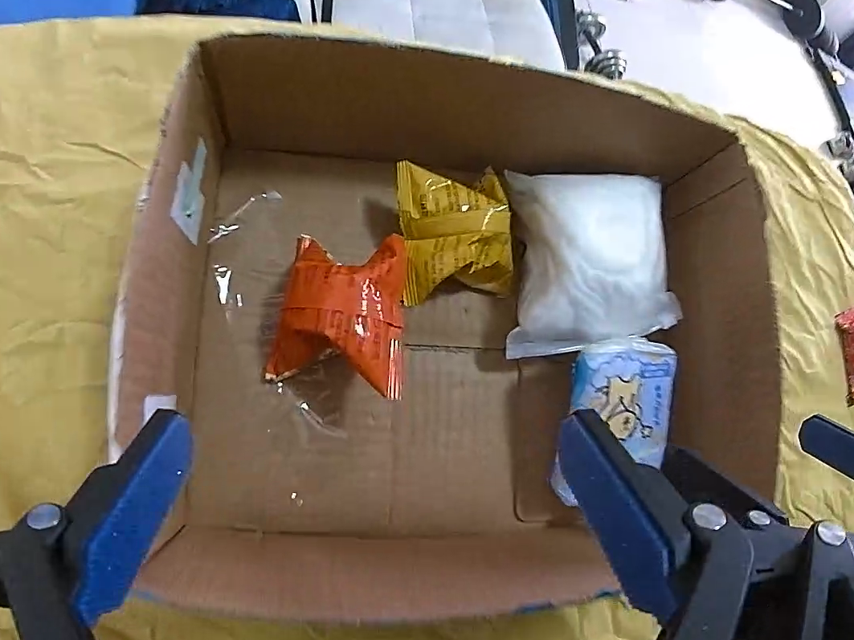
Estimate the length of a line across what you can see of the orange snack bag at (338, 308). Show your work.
Physical span ≈ 6.2 cm
Edges: (282, 300), (402, 318)
Span in the image = √((402 - 282)² + (318 - 300)²) = 121 px
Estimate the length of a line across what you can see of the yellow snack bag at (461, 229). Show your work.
Physical span ≈ 6.2 cm
Edges: (401, 234), (510, 225)
Span in the image = √((510 - 401)² + (234 - 225)²) = 109 px
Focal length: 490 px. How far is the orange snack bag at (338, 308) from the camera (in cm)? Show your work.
Distance from the camera = focal length · physical span / span in the image = 490 · 6.2 / 121 = 25.1 cm
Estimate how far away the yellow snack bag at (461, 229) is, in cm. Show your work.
Distance from the camera = focal length · physical span / span in the image = 490 · 6.2 / 109 = 27.9 cm
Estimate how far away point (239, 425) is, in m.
0.27
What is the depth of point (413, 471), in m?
0.27
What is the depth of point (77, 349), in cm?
26.3
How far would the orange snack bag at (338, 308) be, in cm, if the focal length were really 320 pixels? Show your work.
Distance from the camera = focal length · physical span / span in the image = 320 · 6.2 / 121 = 16.4 cm
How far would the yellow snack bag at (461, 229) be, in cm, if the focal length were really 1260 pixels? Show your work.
Distance from the camera = focal length · physical span / span in the image = 1260 · 6.2 / 109 = 71.7 cm
